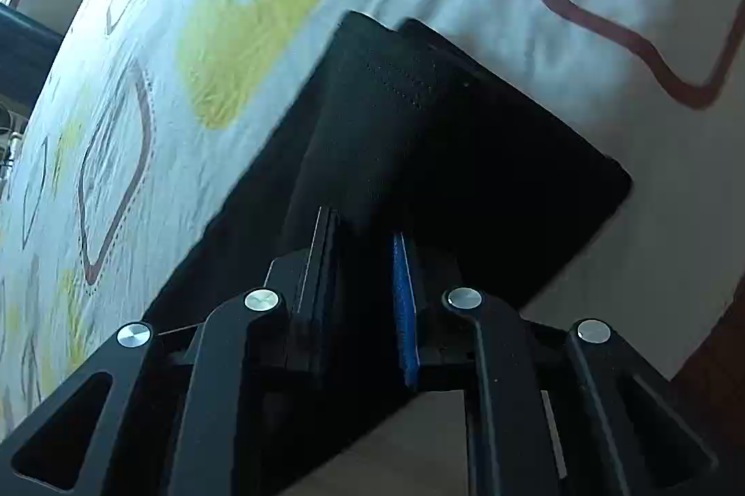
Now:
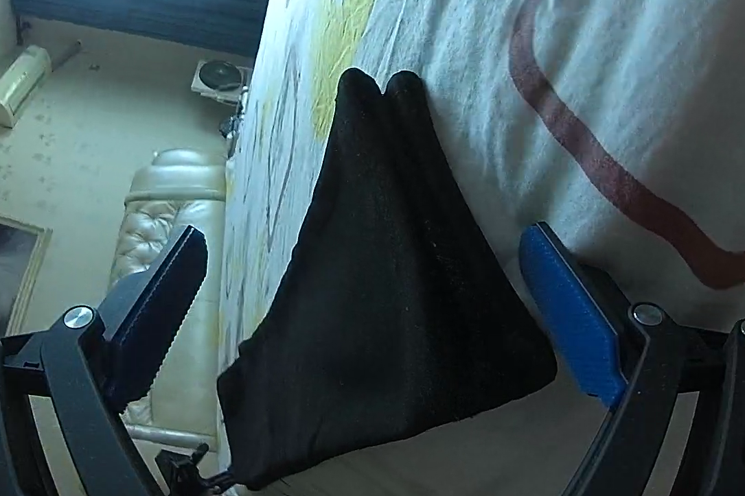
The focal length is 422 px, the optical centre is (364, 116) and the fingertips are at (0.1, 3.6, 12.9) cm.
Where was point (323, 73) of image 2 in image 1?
[216, 64]
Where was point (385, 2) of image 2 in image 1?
out of view
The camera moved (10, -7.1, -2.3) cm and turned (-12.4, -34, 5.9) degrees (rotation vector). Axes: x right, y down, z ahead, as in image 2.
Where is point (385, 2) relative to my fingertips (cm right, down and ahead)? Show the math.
Same point in image 1: out of view, so can't triangulate
Depth by eye ~ 22.2 cm
Right of the camera = (x - centre x) * depth / focal length = (385 - 364) * 22.2 / 422 = 1.1 cm
Down from the camera = (y - centre y) * depth / focal length = (2 - 116) * 22.2 / 422 = -6.0 cm
From the fingertips = (right, down, depth) - fingertips = (1.1, -6.0, 22.2) - (0.1, 3.6, 12.9) = (1.0, -9.6, 9.3) cm
Between the fingers? no
